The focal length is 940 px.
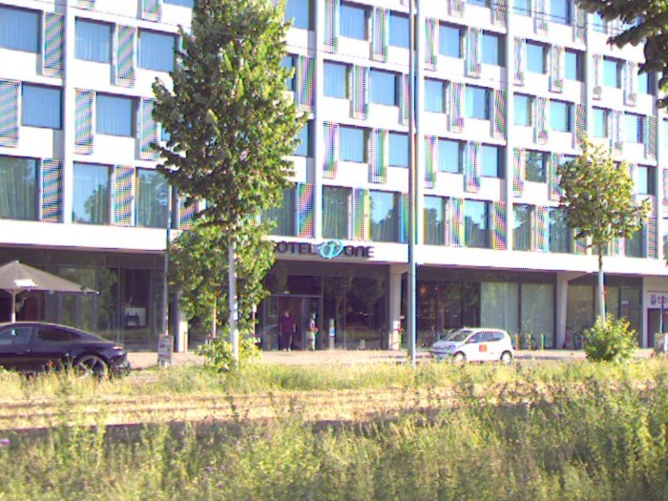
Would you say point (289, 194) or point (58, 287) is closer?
point (58, 287)

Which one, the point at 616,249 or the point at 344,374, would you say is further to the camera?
the point at 616,249

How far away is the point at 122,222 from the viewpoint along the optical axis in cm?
3834

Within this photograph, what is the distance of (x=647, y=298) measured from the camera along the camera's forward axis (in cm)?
5852

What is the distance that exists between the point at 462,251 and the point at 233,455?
1614 inches

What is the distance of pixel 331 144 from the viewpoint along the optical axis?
145 feet

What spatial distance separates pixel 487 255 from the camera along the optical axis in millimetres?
48428

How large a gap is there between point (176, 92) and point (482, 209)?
109 ft

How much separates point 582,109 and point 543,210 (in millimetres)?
6247

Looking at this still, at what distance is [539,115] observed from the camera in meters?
51.2

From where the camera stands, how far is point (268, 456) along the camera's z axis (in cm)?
649

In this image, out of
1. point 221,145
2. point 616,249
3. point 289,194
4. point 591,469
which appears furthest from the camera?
point 616,249

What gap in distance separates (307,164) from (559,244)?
53.6 feet

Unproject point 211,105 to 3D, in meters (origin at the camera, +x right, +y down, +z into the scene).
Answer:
(-2.25, -2.54, 17.33)

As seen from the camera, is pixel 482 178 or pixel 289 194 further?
pixel 482 178

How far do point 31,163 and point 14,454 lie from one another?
3102cm

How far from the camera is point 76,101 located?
37827 millimetres

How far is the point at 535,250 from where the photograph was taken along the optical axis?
5027 cm

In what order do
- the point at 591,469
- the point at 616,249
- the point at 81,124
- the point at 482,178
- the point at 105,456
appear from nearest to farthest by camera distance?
1. the point at 591,469
2. the point at 105,456
3. the point at 81,124
4. the point at 482,178
5. the point at 616,249

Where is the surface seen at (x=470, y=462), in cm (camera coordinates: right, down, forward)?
(104, 155, 710)

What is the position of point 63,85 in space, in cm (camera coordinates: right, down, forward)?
(-1076, -628, 3754)

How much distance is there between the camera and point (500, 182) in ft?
162

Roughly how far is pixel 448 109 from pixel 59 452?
4187cm
